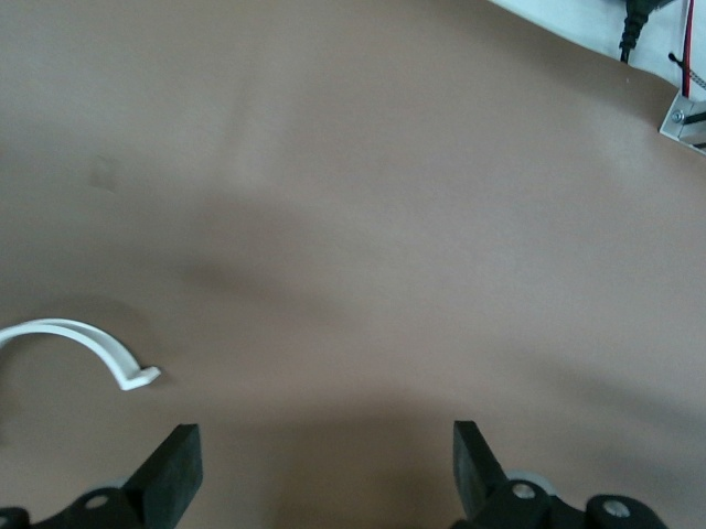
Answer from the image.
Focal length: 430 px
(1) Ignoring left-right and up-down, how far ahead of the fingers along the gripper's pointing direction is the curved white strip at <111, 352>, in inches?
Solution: 9
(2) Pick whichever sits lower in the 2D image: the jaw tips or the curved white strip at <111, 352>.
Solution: the jaw tips
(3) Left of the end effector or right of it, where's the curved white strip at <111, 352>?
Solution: left
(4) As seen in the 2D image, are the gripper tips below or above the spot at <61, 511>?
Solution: above
